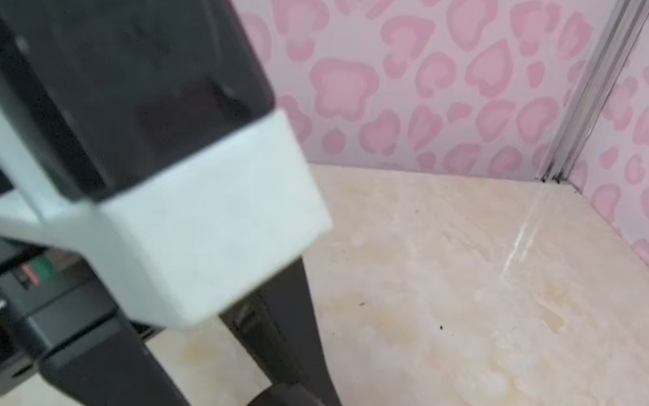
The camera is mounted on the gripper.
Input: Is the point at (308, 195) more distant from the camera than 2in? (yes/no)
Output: yes
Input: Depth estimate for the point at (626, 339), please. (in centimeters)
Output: Looks like 51.6cm.
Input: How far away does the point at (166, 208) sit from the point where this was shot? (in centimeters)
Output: I'd say 8.0cm.
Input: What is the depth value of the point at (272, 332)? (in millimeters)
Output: Depth: 160mm.
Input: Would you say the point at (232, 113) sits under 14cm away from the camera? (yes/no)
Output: yes
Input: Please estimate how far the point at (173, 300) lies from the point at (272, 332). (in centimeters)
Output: It's about 8.2cm.
